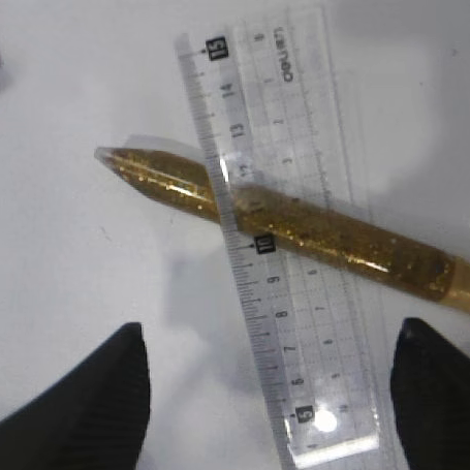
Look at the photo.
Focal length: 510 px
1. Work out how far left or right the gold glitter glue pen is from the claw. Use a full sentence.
The left/right gap between the gripper fingers and the gold glitter glue pen measures 0.034 m to the right.
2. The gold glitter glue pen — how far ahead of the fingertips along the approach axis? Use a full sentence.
In the pointing direction, the distance still to close between the jaws and the gold glitter glue pen is 0.016 m.
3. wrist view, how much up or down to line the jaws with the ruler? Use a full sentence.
On the wrist cam picture, the ruler is away from where the fingers aim, vertically, by 0.055 m up.
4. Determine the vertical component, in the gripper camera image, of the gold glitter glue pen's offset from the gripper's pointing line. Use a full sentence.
For the arm to point straight at the gold glitter glue pen, its up/down shift in the gripper's own frame is 0.011 m up.
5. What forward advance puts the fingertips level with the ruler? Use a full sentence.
To be level with the ruler, the gripper must still advance 0.029 m.
